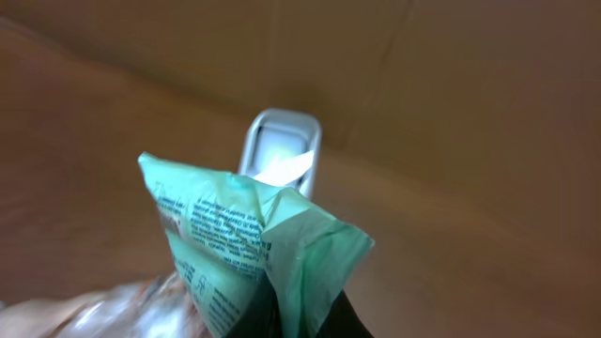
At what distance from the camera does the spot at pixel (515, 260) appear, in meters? 0.432
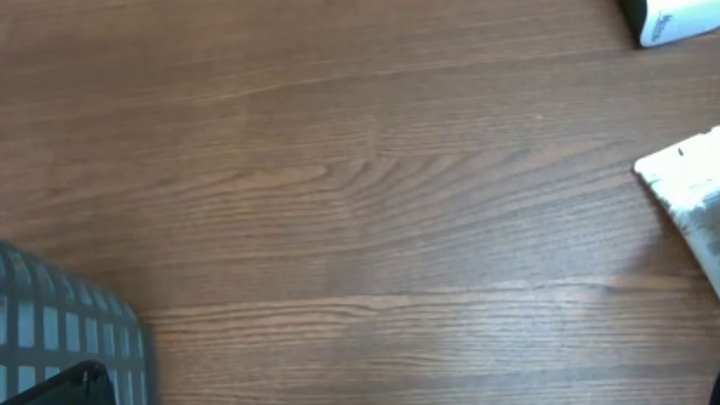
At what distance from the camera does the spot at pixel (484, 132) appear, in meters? 0.514
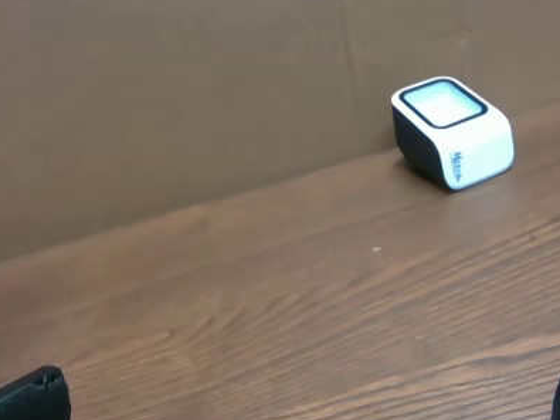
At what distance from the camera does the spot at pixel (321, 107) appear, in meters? 0.616
